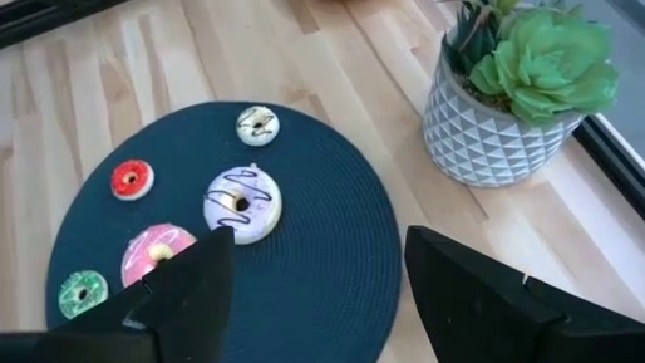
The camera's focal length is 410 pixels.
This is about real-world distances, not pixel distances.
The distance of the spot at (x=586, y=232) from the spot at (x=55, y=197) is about 58 cm.
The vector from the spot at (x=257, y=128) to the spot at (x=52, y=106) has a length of 31 cm.
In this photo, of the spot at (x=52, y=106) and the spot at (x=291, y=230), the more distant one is the spot at (x=52, y=106).
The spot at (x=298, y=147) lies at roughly 47 cm from the camera.
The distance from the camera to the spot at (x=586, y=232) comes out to 41 cm.
